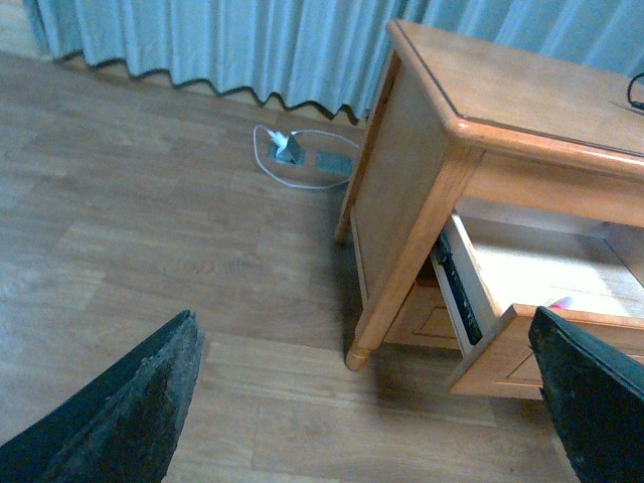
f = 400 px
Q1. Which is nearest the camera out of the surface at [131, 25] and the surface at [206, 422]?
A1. Should be the surface at [206, 422].

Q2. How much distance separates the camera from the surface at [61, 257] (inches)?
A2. It's about 32.3 in away.

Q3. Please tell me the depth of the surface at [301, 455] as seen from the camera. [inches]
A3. Close to 24.7 in.

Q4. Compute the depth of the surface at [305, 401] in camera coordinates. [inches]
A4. Its depth is about 27.4 in.

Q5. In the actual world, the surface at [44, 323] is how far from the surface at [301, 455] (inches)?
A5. Close to 19.8 in.

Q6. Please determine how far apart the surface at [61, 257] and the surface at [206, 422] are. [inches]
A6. It's about 18.6 in.

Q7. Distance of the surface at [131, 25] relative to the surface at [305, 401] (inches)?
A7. 53.6 in or so.

